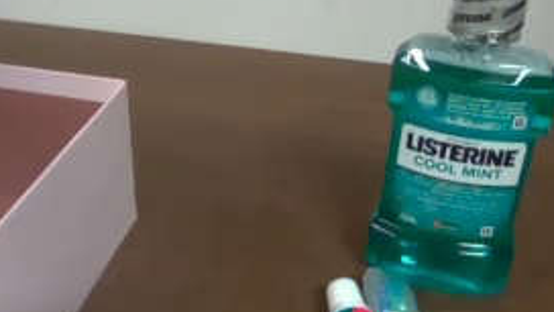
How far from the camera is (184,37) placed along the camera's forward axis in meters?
0.65

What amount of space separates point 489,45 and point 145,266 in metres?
0.21

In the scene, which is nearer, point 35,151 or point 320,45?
point 35,151

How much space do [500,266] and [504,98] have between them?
102 millimetres

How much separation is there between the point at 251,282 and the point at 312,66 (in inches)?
11.52

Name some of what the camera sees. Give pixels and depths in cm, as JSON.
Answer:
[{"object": "container", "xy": [37, 255], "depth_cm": 28.1}, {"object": "mouthwash", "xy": [459, 172], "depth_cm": 32.1}]

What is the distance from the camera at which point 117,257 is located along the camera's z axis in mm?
373

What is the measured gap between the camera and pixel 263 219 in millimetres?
411

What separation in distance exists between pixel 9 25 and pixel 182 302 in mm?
441

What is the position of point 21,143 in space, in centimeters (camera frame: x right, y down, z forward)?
(-14.6, -0.7, 37.5)

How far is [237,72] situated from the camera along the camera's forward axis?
59.2 centimetres

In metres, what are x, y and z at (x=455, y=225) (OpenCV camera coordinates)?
(0.090, 0.035, 0.339)

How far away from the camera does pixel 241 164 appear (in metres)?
0.46

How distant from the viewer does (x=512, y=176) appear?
319 millimetres

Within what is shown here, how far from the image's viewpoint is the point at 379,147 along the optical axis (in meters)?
0.49

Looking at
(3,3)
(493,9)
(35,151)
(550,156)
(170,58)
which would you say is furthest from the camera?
(3,3)

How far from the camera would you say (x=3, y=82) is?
1.192 ft

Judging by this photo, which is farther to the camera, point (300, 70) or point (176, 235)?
point (300, 70)
